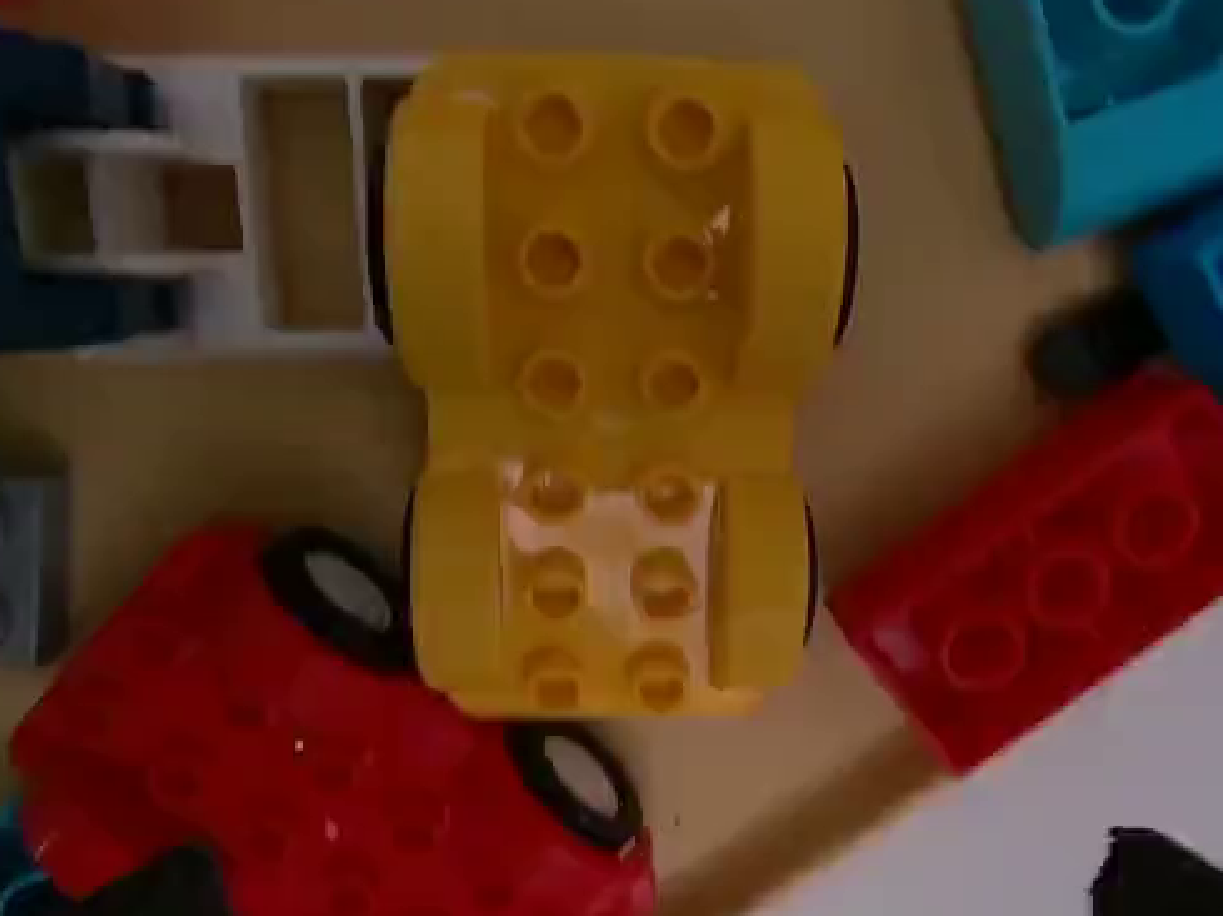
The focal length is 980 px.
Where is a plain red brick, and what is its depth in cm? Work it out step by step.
Pixel: (1071, 571)
Endpoints: (996, 471), (1129, 659)
Size in pixels = sqrt((1129 - 996)**2 + (659 - 471)**2) = 230 px
Physical size ~ 3.8 cm
Depth = focal length * physical size / size in pixels = 980 * 3.8 / 230 = 16.2 cm
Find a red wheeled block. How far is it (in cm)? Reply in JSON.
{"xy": [343, 802], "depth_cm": 14.7}
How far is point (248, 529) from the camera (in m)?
0.151
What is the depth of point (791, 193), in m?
0.119
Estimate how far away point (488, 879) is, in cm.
15.3
